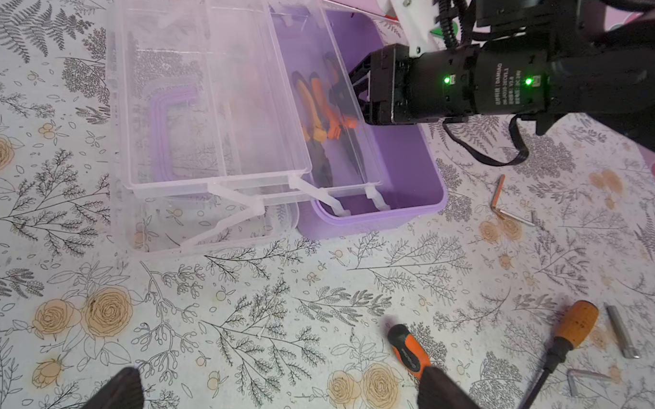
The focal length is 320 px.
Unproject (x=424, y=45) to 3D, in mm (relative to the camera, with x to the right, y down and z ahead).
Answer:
(90, -142, 322)

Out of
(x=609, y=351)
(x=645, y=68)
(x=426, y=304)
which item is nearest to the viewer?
(x=645, y=68)

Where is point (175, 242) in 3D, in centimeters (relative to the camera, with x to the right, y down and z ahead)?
(-15.1, 3.6, 30.0)

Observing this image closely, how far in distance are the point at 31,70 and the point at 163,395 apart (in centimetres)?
34.1

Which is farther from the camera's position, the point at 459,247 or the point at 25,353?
the point at 459,247

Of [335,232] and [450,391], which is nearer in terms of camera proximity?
[450,391]

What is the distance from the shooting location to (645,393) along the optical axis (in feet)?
1.514

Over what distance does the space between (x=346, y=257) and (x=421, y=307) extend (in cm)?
9.9

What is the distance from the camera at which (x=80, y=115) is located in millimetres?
308

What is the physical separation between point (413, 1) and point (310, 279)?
272 mm

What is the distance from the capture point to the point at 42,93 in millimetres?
301

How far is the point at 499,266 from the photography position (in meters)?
0.452

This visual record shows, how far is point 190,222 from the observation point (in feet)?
1.027

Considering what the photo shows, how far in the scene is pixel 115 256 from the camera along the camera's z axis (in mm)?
274

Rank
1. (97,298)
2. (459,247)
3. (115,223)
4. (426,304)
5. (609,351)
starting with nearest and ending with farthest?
(97,298)
(115,223)
(426,304)
(459,247)
(609,351)

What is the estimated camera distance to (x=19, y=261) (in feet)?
0.795

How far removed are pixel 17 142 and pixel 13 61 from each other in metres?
0.097

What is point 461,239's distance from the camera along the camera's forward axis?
0.445 meters

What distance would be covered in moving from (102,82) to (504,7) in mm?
388

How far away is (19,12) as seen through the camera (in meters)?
0.323

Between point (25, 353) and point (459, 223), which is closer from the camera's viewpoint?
point (25, 353)

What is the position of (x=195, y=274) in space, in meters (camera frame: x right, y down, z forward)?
(-0.129, 0.063, 0.297)

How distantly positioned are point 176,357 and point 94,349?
6.6 cm
